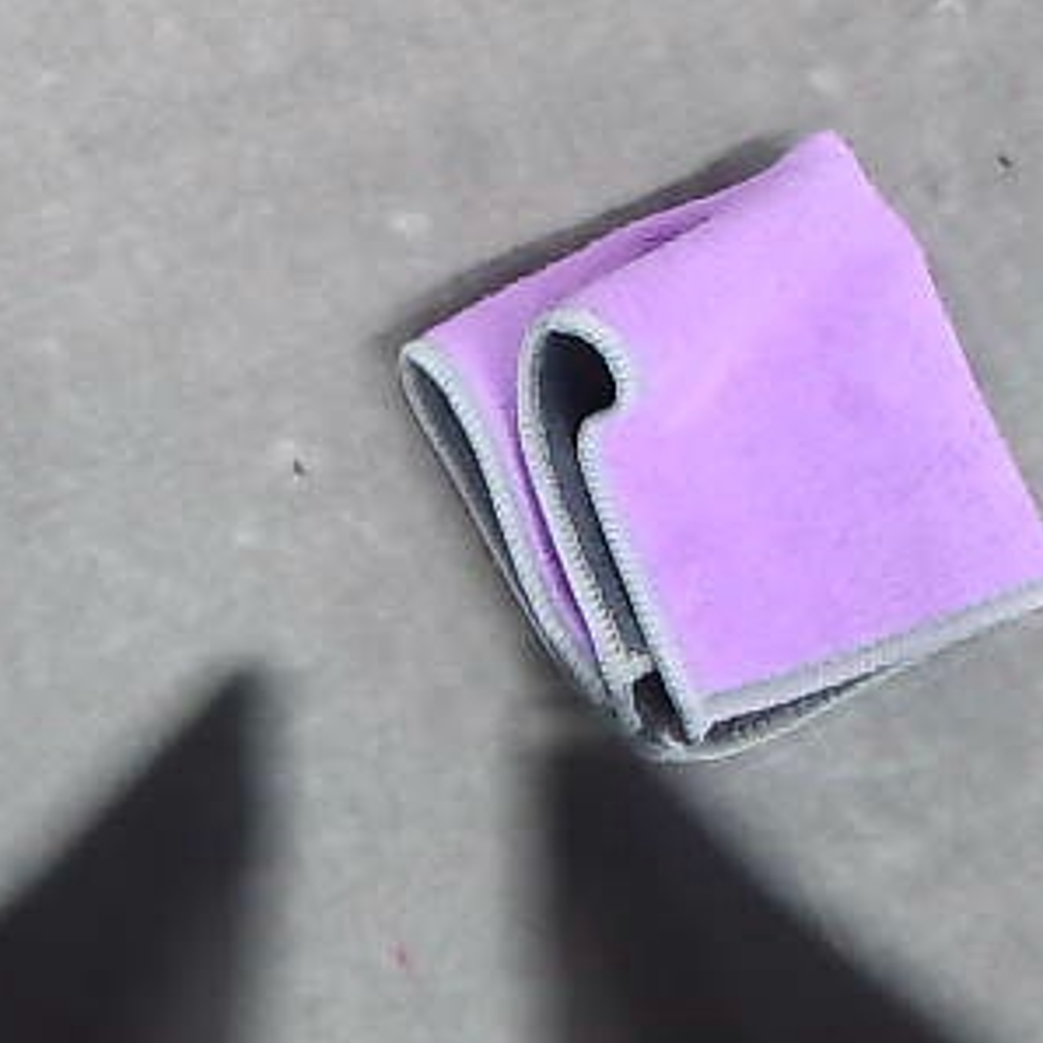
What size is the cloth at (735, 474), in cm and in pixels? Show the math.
Actual size ≈ 12.4 cm
Edges: (619, 228), (839, 693)
Apparent size = √((839 - 619)² + (693 - 228)²) = 514 px
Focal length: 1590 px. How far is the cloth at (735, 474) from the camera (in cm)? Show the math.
Depth = focal length × actual size / apparent size = 1590 × 12.4 / 514 = 38.4 cm
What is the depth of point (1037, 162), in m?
0.445
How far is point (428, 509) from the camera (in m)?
0.387
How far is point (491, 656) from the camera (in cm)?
38.0
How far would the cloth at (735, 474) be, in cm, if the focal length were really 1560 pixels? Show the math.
Depth = focal length × actual size / apparent size = 1560 × 12.4 / 514 = 37.6 cm
